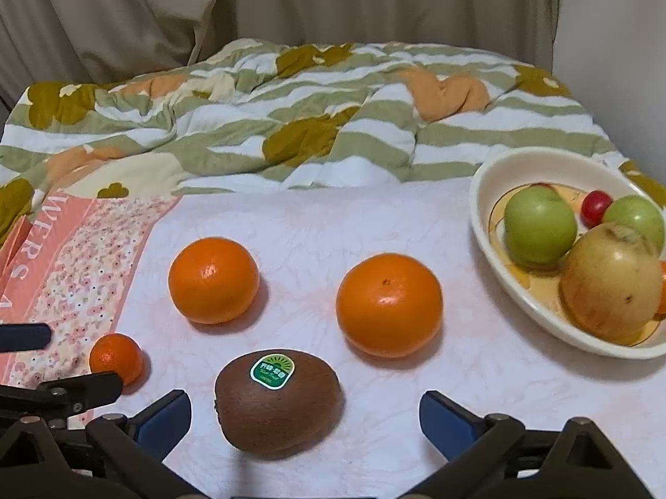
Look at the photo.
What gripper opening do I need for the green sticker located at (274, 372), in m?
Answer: 0.018 m
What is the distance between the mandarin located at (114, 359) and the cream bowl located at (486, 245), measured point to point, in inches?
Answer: 9.3 in
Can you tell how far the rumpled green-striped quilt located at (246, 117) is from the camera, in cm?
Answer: 72.8 cm
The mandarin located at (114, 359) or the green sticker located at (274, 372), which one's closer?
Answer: the green sticker
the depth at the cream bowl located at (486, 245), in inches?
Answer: 8.3 in
